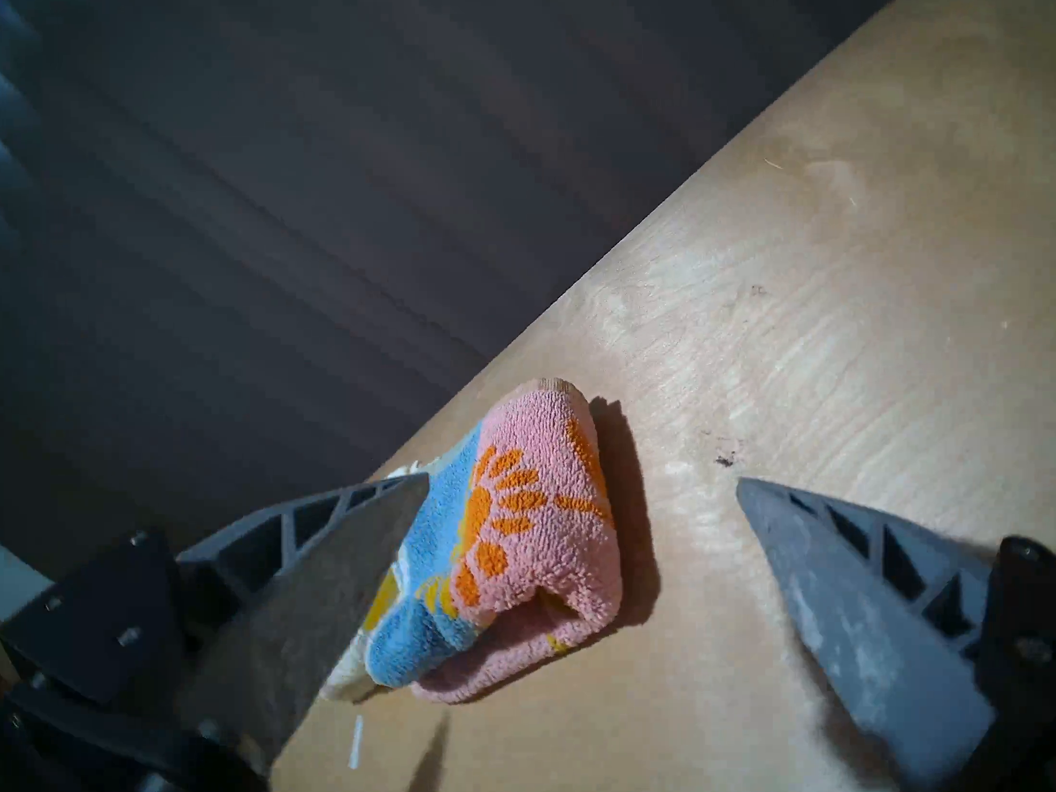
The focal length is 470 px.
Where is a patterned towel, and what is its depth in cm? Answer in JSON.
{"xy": [509, 549], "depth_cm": 20.5}
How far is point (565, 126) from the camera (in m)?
0.87
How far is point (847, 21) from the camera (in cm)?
74.1
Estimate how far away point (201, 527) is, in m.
1.67
